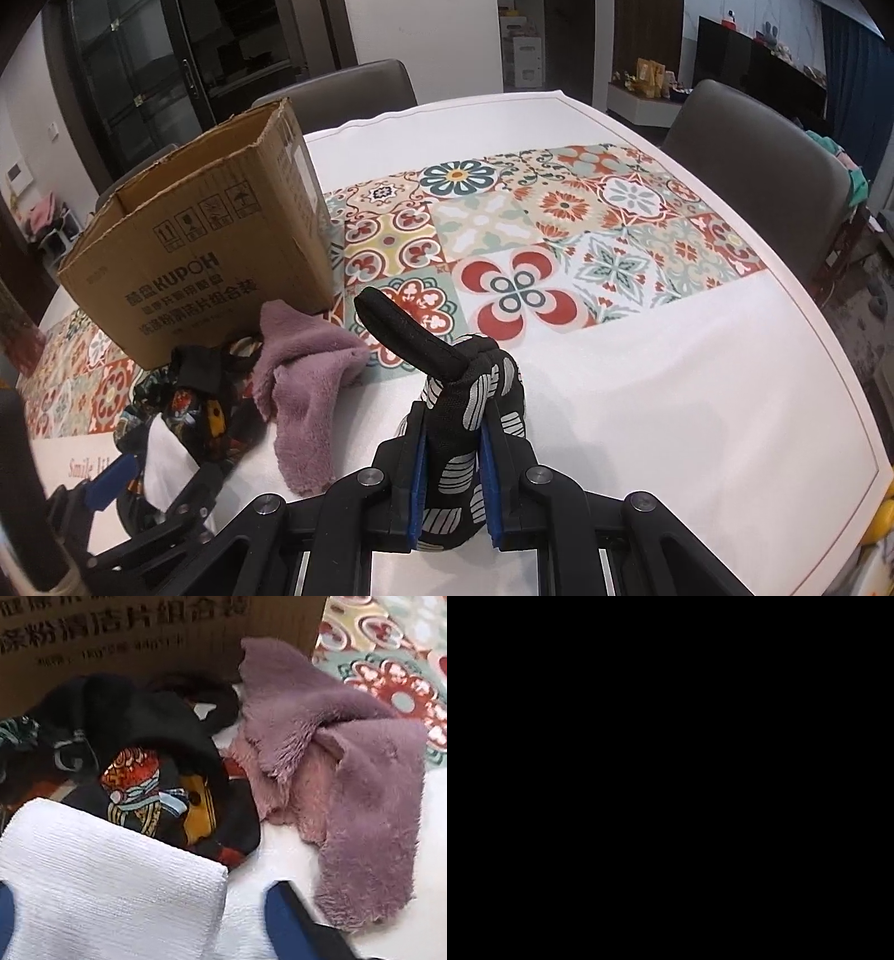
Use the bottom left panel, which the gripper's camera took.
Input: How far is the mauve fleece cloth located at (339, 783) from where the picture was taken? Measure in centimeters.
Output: 16.6 centimeters
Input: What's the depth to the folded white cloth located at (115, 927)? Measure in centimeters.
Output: 12.1 centimeters
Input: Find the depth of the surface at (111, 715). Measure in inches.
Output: 5.9 inches
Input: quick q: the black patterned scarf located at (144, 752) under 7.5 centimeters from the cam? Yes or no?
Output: no
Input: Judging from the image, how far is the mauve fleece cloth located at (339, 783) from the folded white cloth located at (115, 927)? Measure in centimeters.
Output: 10.2 centimeters
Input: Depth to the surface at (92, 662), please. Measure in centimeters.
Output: 19.2 centimeters
